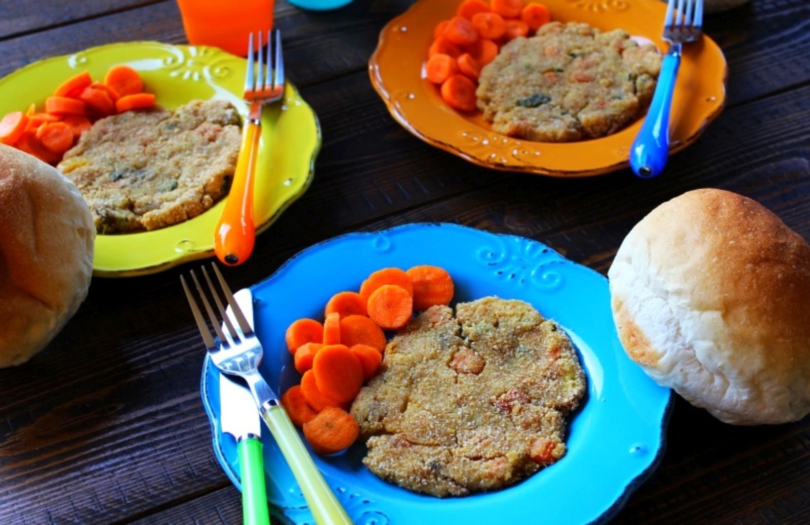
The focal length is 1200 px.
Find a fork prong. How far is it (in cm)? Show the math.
Position in the image: (233, 303)
Edges: (212, 263), (249, 335)
Span in the image = √((249 − 212)² + (335 − 263)²) = 81 px
True span ≈ 4.6 cm
Depth = focal length × true span / span in the image = 1200 × 4.6 / 81 = 68.1 cm
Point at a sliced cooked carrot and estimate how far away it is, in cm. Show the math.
Position in the image: (331, 431)
Edges: (305, 437), (358, 425)
Span in the image = √((358 − 305)² + (437 − 425)²) = 54 px
True span ≈ 3.0 cm
Depth = focal length × true span / span in the image = 1200 × 3.0 / 54 = 66.7 cm
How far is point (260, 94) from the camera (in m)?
0.86
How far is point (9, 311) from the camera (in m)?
0.68
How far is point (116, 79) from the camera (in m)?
0.87
